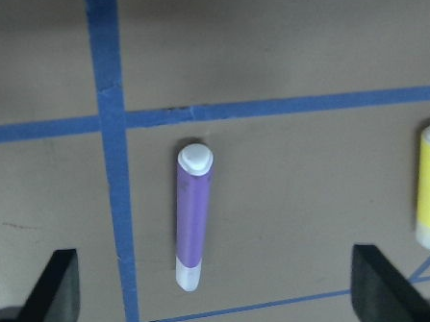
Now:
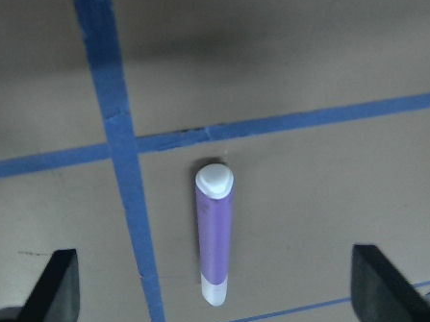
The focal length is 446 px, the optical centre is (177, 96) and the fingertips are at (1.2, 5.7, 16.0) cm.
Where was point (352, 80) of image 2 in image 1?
[326, 70]
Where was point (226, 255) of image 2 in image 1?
[202, 238]
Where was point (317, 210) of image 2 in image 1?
[289, 199]
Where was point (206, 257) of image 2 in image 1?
[182, 237]
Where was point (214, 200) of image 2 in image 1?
[194, 177]
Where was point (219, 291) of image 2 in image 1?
[193, 276]
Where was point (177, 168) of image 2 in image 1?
[161, 146]
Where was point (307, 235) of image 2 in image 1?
[278, 225]
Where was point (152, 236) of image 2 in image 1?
[132, 216]
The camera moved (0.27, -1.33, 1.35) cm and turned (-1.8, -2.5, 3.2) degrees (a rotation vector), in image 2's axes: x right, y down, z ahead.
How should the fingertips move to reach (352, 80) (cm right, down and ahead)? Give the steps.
Same point in image 1: (326, 70)
Lens distortion: small
Corrected for the turn = (326, 70) rotated by (1.8, 2.5, -3.2) degrees = (346, 46)
Parallax in y = 46 - 80 = -34 px
Pixels from centre = 46 - 96 = -50 px
Depth = (focal length · move down - pixels from centre · move ahead) / parallax = (446 · (-1.33) - (-50) · 1.35) / (-34) = (-593.18 - (-67.5)) / (-34) = -525.68 / (-34) = 15.5 cm
Right of the camera = (x - centre x) · depth / focal length = (352 - 177) · 15.5 / 446 = 6.1 cm
Down from the camera = (y - centre y) · depth / focal length = (80 - 96) · 15.5 / 446 = -0.6 cm
Offset = (right, down, depth) - fingertips = (6.1, -0.6, 15.5) - (1.2, 5.7, 16.0) = (4.9, -6.3, -0.5) cm
Is that point where the fingertips would close? no
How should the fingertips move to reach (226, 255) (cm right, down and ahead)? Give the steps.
Same point in image 1: (202, 238)
Lens distortion: small
Corrected for the turn = (202, 238) rotated by (1.8, 2.5, -3.2) degrees = (229, 221)
Parallax in y = 221 - 255 = -34 px
Pixels from centre = 221 - 96 = 125 px
Depth = (focal length · move down - pixels from centre · move ahead) / parallax = (446 · (-1.33) - 125 · 1.35) / (-34) = (-593.18 - 168.75) / (-34) = -761.93 / (-34) = 22.4 cm
Right of the camera = (x - centre x) · depth / focal length = (226 - 177) · 22.4 / 446 = 2.5 cm
Down from the camera = (y - centre y) · depth / focal length = (255 - 96) · 22.4 / 446 = 8.0 cm
Offset = (right, down, depth) - fingertips = (2.5, 8.0, 22.4) - (1.2, 5.7, 16.0) = (1.3, 2.3, 6.4) cm
Is that point where the fingertips would close? no
